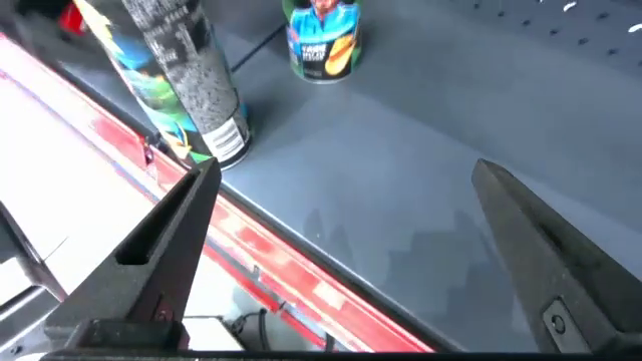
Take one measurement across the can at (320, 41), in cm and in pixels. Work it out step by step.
Actual span ~ 6.1 cm
Edge pixels: (288, 41), (360, 41)
Span in pixels = 360 - 288 = 72 px
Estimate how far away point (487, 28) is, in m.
0.32
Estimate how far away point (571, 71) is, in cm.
29.2
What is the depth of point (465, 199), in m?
0.24
